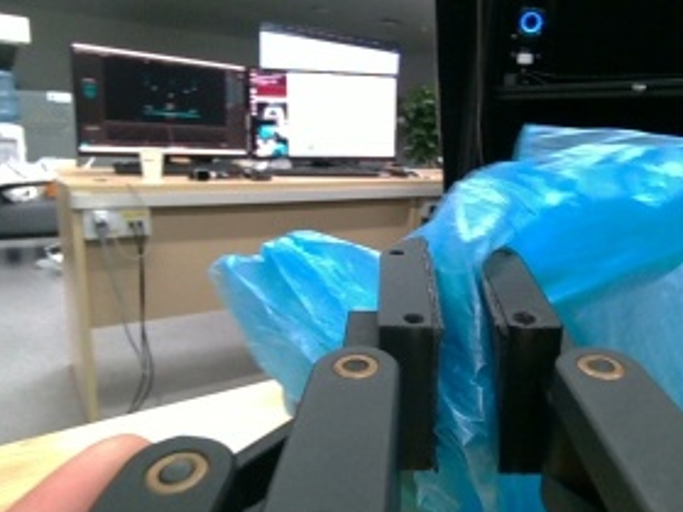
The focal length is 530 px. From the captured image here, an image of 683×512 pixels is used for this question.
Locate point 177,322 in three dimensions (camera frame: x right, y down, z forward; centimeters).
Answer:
(-74.2, 30.3, 252.0)

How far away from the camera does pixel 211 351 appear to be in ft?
7.273

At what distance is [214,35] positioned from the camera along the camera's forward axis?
16.362 ft

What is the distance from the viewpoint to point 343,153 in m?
2.240

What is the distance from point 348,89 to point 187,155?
27.43 inches

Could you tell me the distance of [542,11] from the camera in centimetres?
143.0

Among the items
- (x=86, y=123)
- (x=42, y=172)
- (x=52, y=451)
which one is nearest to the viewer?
(x=52, y=451)

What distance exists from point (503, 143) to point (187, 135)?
1.149 metres

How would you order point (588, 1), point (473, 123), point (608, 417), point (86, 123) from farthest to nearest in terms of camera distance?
1. point (86, 123)
2. point (473, 123)
3. point (588, 1)
4. point (608, 417)

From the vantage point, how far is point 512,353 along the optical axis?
0.252 ft

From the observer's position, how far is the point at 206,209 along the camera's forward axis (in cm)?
165.2

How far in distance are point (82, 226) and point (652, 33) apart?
5.014 feet

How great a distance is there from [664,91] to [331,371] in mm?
1341

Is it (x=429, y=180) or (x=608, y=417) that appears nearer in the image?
(x=608, y=417)

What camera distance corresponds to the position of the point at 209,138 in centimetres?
206.3

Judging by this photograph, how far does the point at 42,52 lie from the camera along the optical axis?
443.0 cm

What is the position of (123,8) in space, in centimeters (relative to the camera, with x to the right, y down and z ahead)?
(-181.2, -207.8, 462.3)

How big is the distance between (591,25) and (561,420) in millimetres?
1524

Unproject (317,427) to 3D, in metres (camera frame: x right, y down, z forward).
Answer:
(-0.003, 0.019, 0.060)

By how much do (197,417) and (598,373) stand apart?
50.2 cm

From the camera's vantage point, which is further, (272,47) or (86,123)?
(272,47)

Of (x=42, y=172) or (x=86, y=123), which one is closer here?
(x=86, y=123)

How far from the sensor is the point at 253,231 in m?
1.742
